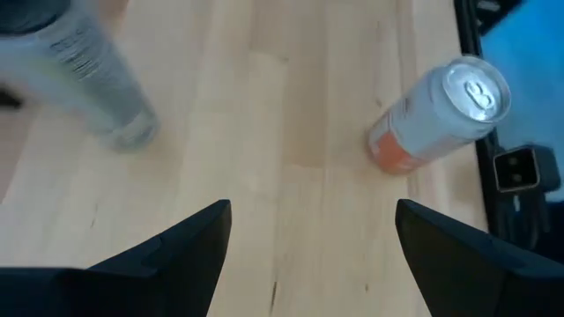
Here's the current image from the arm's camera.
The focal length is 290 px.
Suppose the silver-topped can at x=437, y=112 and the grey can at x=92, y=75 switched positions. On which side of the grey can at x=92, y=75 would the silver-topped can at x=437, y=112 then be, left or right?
Left.
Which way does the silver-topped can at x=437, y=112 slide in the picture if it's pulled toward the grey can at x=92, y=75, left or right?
Left.
